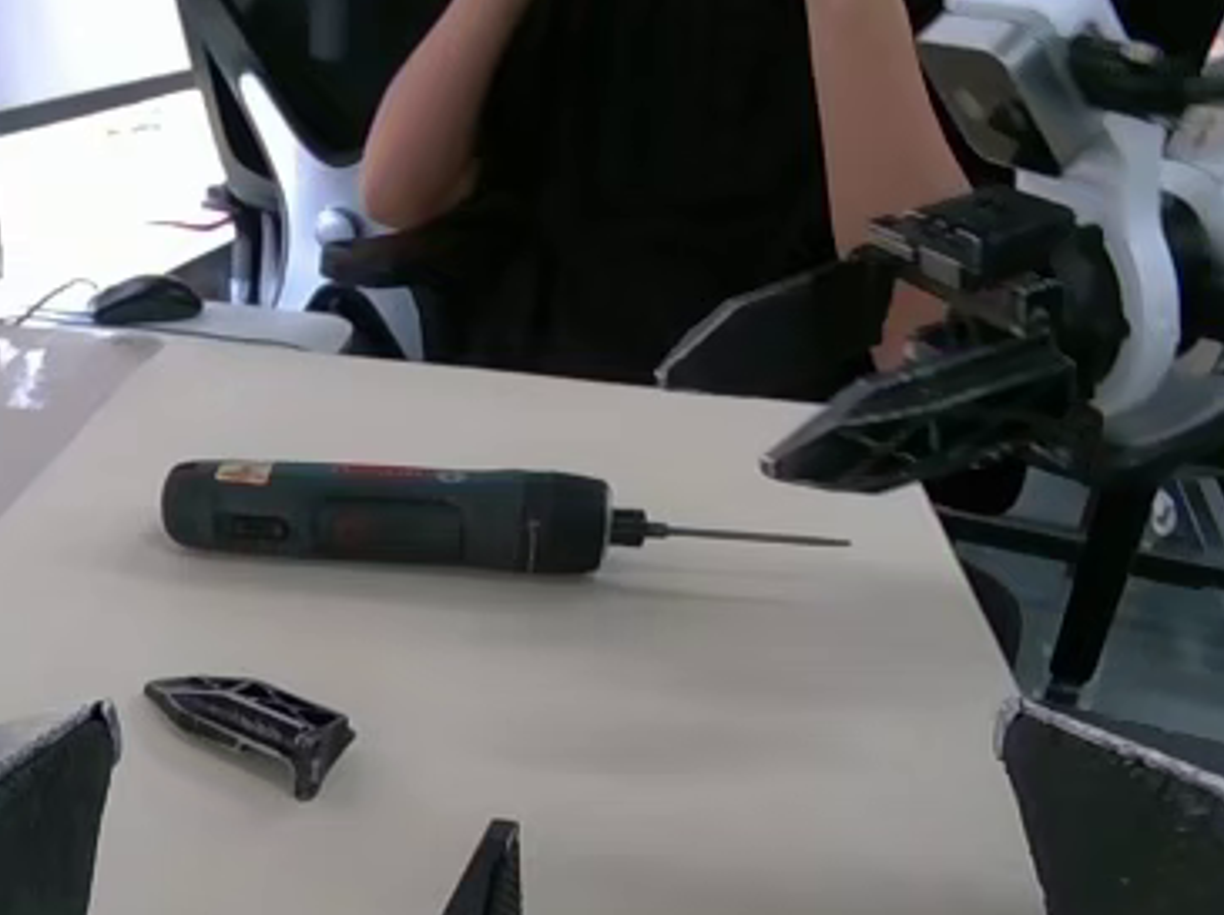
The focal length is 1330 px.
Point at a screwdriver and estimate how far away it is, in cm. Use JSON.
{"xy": [544, 524], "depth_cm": 50.3}
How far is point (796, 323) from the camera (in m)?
0.400
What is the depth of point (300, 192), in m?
1.479
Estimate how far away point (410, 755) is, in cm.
41.0
